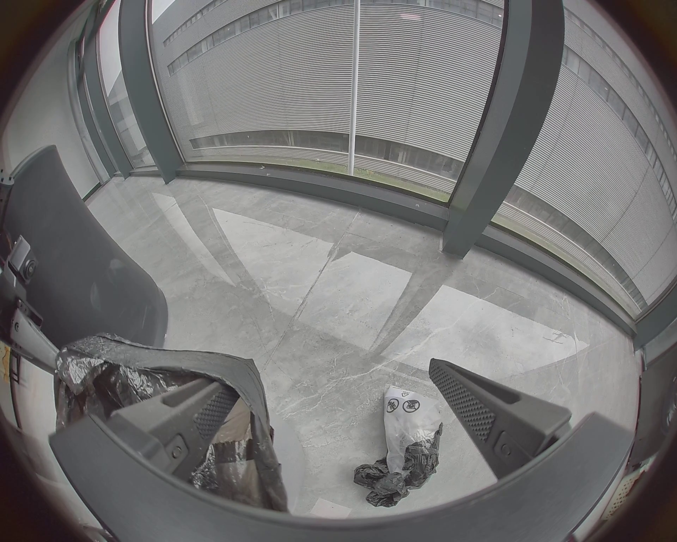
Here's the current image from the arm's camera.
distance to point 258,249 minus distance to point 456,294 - 0.079 m
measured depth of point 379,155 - 0.471 m
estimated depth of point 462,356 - 0.275 m
